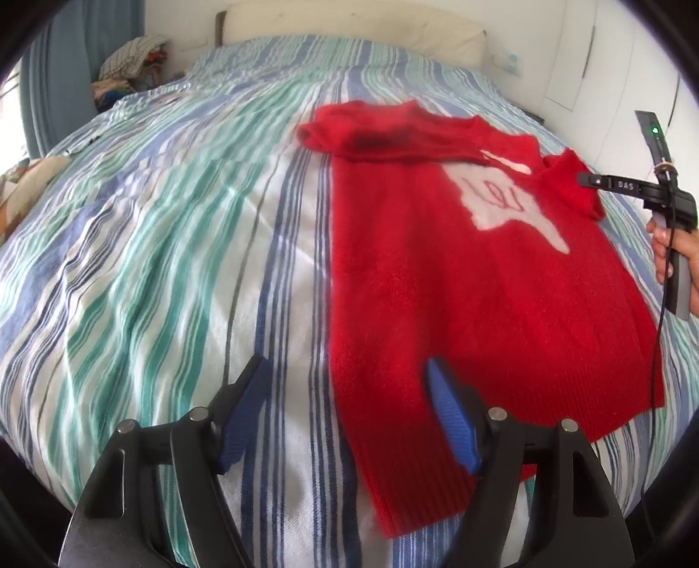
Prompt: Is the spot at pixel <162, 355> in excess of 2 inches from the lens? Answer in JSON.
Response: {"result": true}

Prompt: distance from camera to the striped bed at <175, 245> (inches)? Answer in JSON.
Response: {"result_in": 5.9}

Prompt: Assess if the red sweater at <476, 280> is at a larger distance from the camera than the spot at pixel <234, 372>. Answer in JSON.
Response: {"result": true}

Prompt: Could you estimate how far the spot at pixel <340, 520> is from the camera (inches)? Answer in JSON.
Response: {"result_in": 2.9}

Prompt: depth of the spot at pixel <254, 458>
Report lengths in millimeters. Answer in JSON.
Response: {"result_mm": 87}

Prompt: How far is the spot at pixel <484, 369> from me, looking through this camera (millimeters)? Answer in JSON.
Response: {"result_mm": 116}

